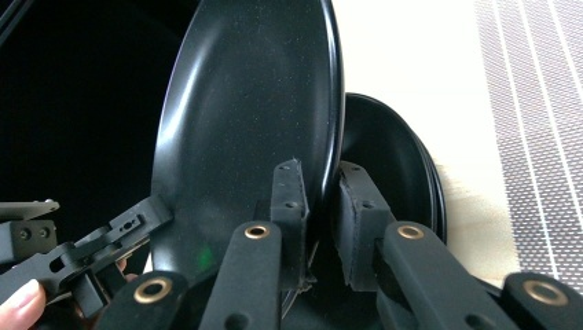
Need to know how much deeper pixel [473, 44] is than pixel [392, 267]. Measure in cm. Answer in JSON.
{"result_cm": 13.9}
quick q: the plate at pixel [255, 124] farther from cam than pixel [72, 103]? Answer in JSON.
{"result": false}
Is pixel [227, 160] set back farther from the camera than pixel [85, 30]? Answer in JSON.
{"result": false}
